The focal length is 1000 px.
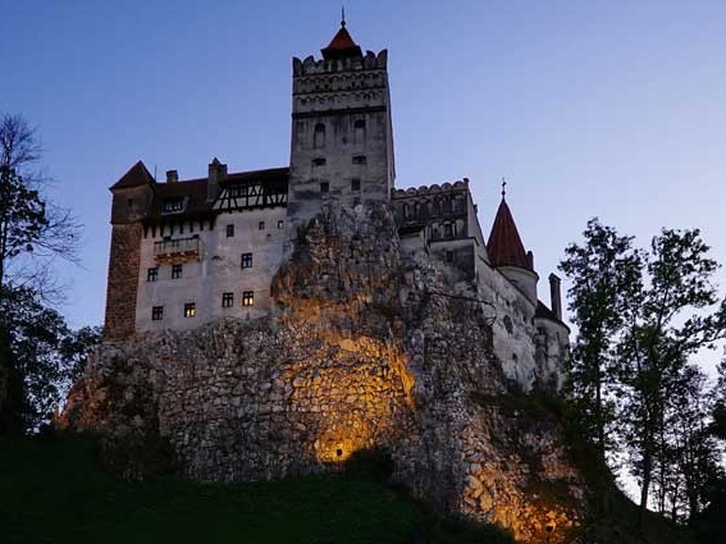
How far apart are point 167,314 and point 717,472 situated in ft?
114

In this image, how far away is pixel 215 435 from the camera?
194 feet

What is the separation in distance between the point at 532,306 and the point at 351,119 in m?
18.5

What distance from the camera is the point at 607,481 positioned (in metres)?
51.6

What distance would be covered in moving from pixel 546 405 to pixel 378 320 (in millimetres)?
12451

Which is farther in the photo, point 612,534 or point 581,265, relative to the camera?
point 612,534

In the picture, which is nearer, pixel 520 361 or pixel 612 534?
pixel 612 534

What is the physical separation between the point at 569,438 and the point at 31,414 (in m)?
31.7

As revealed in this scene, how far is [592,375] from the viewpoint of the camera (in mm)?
39182

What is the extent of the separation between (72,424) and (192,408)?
7.54m

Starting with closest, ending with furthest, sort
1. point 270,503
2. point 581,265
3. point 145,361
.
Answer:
point 581,265 < point 270,503 < point 145,361

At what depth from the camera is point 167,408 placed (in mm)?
61266

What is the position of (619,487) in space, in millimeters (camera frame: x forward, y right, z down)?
(65260, 16848, 14153)

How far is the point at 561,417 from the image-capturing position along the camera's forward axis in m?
61.5

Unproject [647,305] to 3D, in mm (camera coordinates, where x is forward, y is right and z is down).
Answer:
(38986, 11178, 1309)

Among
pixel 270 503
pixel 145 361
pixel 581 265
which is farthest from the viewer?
pixel 145 361

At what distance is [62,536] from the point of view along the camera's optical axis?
44.5m

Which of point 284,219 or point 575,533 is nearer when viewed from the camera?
point 575,533

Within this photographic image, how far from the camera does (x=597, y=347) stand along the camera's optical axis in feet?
129

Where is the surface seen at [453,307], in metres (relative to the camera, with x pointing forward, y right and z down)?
(63.06, 5.76, 2.27)

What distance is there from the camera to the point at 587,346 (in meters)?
39.7

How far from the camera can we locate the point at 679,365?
125 feet

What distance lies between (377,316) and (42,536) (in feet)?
81.0
